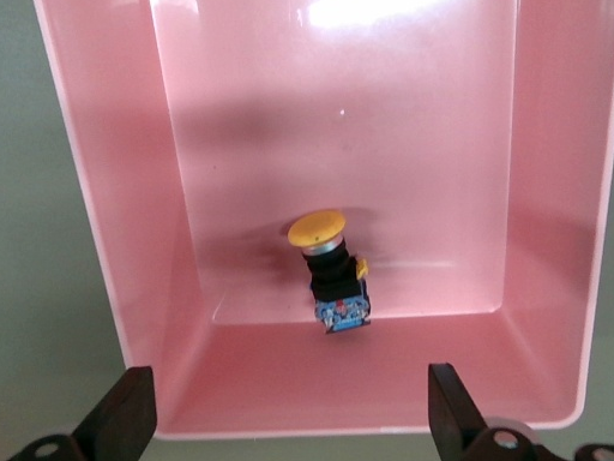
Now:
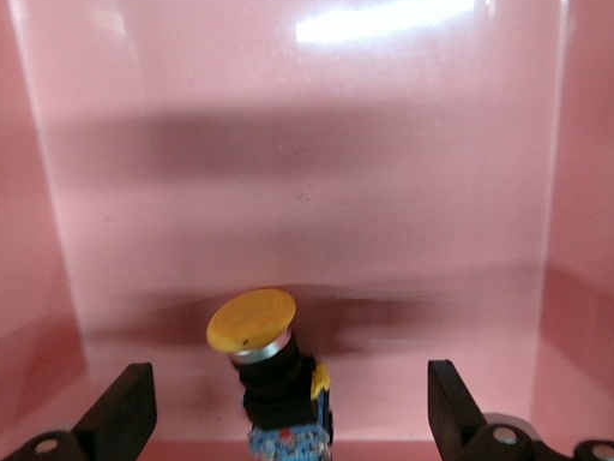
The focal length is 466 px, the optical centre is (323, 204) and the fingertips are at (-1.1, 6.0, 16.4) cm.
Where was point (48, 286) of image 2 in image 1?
[177, 219]
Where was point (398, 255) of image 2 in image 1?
[412, 188]
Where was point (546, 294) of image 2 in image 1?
[511, 218]
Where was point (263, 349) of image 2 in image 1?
[324, 245]
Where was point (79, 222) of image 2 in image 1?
[195, 171]
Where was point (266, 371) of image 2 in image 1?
[327, 261]
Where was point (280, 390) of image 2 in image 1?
[336, 274]
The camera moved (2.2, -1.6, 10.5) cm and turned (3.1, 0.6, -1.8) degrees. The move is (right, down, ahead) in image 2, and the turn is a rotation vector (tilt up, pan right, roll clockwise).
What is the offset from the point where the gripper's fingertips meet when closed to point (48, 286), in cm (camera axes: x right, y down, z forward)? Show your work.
Match in image 1: (177, 219)
Lens distortion: small
Corrected for the turn = (177, 219) rotated by (-3.1, -0.6, 1.8) degrees = (170, 240)
Disparity in x = 170 - 48 = 122 px
Pixels from centre = 170 - 323 = -153 px
Depth = (focal length × move right - pixels from centre × move ahead) / disparity = (466 × 2.2 - (-153) × 10.5) / 122 = (1025.2 - (-1606.5)) / 122 = 2631.7 / 122 = 21.6 cm
Right of the camera ≈ -12.9 cm
Down from the camera ≈ 3.8 cm
From the fingertips = (right, down, depth) - fingertips = (-12.9, 3.8, 21.6) - (-1.1, 6.0, 16.4) = (-11.8, -2.2, 5.2) cm
If I closed now, would that point be between the fingertips? no
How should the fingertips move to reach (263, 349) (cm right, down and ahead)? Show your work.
Match in image 1: (324, 245)
Lens distortion: small
Corrected for the turn = (324, 245) rotated by (-3.1, -0.6, 1.8) degrees = (317, 270)
Disparity in y = 270 - 349 = -79 px
Pixels from centre = 270 - 204 = 66 px
Depth = (focal length × move down - pixels from centre × move ahead) / disparity = (466 × (-1.6) - 66 × 10.5) / (-79) = (-745.6 - 693) / (-79) = -1438.6 / (-79) = 18.2 cm
Right of the camera = (x - centre x) × depth / focal length = (263 - 323) × 18.2 / 466 = -2.3 cm
Down from the camera = (y - centre y) × depth / focal length = (349 - 204) × 18.2 / 466 = 5.7 cm
From the fingertips = (right, down, depth) - fingertips = (-2.3, 5.7, 18.2) - (-1.1, 6.0, 16.4) = (-1.2, -0.3, 1.8) cm
If I closed now, would that point be between the fingertips? no
